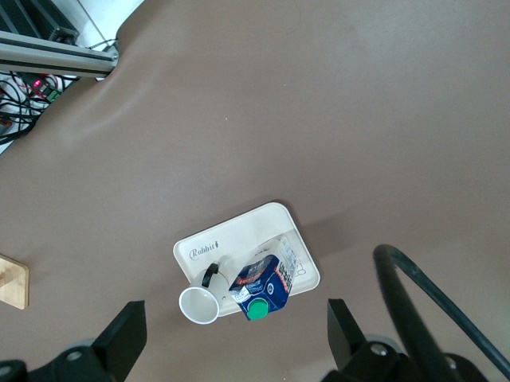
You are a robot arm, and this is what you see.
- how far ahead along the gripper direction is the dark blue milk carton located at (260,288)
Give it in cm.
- Roughly 29.9 cm
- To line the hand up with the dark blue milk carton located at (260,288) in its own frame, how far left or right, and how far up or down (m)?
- 0.020 m to the right and 0.124 m down
